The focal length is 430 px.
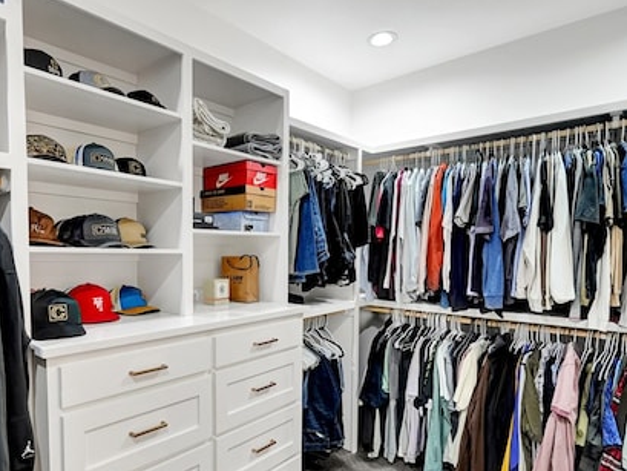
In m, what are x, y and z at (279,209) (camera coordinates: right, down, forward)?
(-0.19, -0.13, 2.20)

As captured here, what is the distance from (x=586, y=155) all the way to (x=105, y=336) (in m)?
2.32

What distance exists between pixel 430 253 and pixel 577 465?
1255 mm

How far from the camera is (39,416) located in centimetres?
115

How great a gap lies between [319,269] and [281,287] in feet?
0.82

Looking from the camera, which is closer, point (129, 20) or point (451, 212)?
point (129, 20)

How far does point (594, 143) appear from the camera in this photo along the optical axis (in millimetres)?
2462

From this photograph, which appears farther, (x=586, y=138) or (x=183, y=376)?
(x=586, y=138)

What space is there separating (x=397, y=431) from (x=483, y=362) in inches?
28.1

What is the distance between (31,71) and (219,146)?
2.75 ft

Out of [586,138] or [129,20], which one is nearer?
[129,20]

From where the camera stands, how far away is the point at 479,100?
9.85ft

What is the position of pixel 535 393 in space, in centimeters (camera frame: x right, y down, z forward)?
(112, 82, 230)

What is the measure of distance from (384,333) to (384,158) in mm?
1195

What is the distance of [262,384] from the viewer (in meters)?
1.82

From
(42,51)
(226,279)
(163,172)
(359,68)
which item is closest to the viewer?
(42,51)

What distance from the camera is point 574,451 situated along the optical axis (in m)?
2.19

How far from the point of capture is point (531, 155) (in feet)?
8.61

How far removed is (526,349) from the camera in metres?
2.46

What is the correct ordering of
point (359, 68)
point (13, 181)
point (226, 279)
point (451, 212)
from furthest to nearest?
point (359, 68)
point (451, 212)
point (226, 279)
point (13, 181)

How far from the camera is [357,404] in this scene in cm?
284

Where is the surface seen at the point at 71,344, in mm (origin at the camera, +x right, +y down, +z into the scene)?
(-727, 325, 1167)

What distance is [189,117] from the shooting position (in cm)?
176
